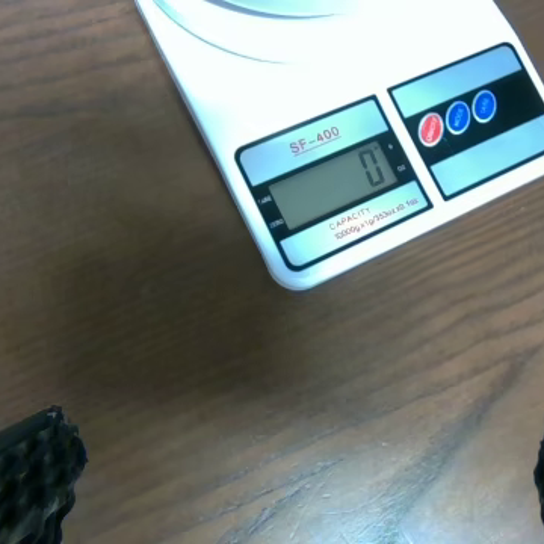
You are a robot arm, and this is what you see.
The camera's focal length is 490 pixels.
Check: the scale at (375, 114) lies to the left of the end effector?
No.

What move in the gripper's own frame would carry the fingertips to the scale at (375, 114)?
Right by 2.7 centimetres, up by 4.1 centimetres and forward by 14.7 centimetres.

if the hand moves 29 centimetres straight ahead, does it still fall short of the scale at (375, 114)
No.

